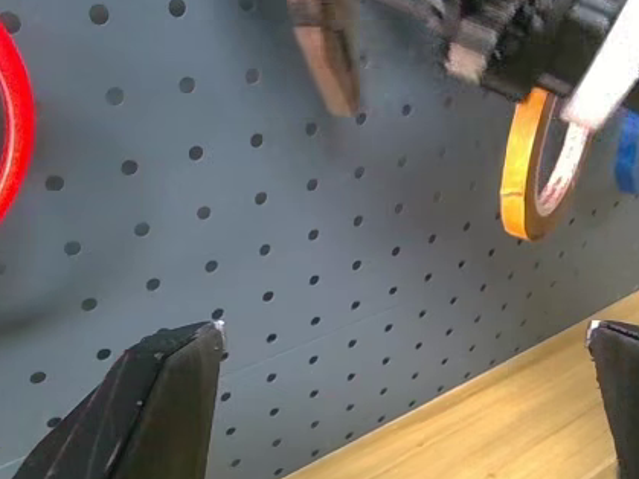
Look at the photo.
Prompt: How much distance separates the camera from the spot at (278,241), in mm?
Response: About 258 mm

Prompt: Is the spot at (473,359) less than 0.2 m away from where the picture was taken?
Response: No

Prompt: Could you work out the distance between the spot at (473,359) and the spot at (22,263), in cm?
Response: About 27.6 cm

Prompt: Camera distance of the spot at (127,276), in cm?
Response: About 22.8 cm

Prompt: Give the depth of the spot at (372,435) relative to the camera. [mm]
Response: About 356 mm

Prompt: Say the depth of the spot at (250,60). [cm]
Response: About 21.6 cm

